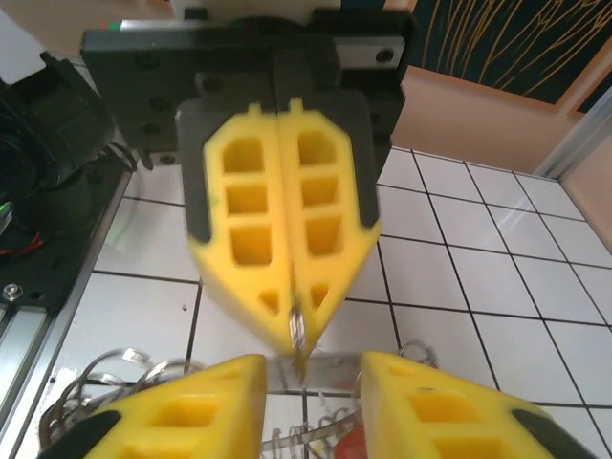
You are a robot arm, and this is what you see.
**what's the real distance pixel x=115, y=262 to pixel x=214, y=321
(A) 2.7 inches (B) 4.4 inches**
B

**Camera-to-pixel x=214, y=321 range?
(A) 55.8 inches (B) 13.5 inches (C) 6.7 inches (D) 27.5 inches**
B

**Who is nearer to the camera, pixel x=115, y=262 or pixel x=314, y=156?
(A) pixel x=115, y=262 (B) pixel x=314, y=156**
B

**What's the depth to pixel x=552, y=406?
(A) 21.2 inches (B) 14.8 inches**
B

